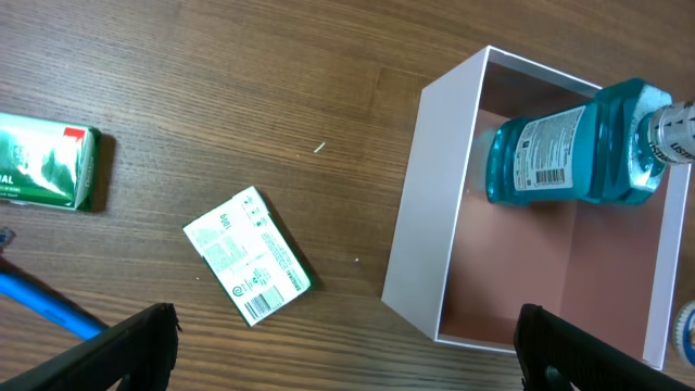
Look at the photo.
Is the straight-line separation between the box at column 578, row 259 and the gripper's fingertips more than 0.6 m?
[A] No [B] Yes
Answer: [A] No
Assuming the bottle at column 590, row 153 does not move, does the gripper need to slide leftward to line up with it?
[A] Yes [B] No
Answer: [B] No
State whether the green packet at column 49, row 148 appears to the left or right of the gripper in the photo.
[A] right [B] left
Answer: [B] left
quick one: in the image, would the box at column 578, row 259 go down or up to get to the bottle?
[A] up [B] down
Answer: [A] up
